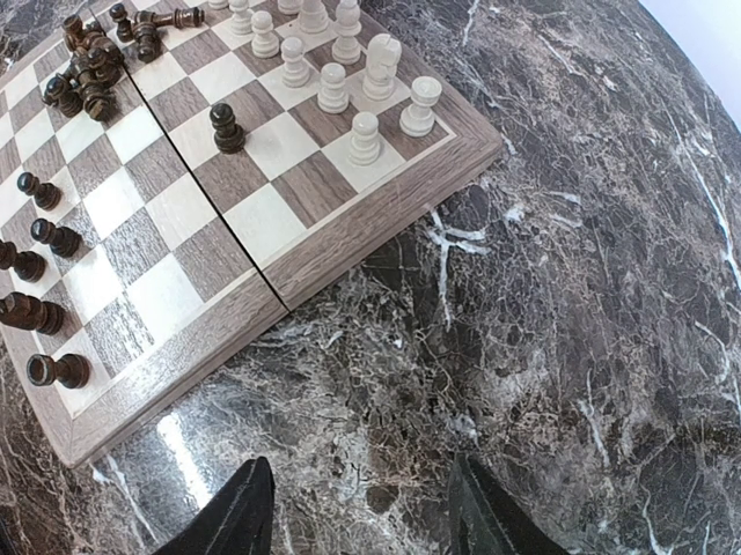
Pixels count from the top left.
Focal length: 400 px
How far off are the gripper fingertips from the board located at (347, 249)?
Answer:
roughly 0.105 m
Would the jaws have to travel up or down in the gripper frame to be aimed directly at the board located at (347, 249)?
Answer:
up
